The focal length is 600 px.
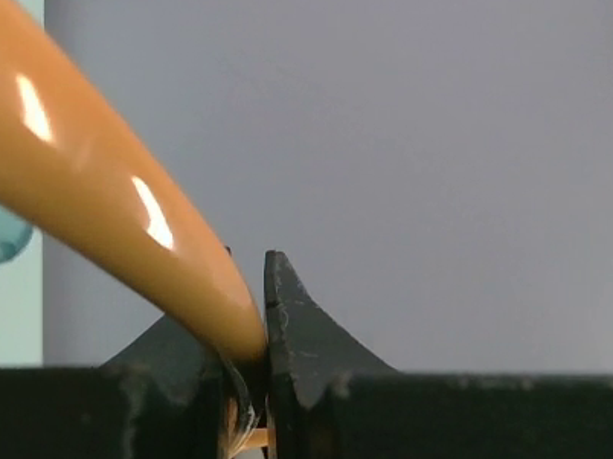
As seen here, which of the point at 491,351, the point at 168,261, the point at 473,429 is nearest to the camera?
the point at 473,429

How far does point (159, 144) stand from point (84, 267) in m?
0.219

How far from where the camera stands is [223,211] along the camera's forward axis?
88.7cm

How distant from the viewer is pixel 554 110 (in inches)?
34.95

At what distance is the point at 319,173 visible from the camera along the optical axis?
890 mm

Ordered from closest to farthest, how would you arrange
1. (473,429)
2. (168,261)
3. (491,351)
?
(473,429), (168,261), (491,351)

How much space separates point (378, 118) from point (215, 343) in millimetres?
846

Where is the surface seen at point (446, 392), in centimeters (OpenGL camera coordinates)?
(0.8, -0.9, -3.5)

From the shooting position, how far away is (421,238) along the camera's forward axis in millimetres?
877

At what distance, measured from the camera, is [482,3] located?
2.972ft

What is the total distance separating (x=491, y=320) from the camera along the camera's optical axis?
86.5 centimetres

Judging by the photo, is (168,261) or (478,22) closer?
(168,261)

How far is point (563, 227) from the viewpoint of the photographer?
0.872 metres

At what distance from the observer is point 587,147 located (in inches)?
34.70

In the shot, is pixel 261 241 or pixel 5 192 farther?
pixel 261 241

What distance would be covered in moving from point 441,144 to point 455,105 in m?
0.062

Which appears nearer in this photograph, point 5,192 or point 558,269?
point 5,192

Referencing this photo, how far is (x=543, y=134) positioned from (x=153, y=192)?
2.987ft

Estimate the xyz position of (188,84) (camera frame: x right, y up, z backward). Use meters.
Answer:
(-0.185, 0.226, -0.908)

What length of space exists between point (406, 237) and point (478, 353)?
0.612 feet

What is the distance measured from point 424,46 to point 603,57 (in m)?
0.257

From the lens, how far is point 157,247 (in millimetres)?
61

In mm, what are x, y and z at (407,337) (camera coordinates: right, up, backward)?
(141, -151, -865)
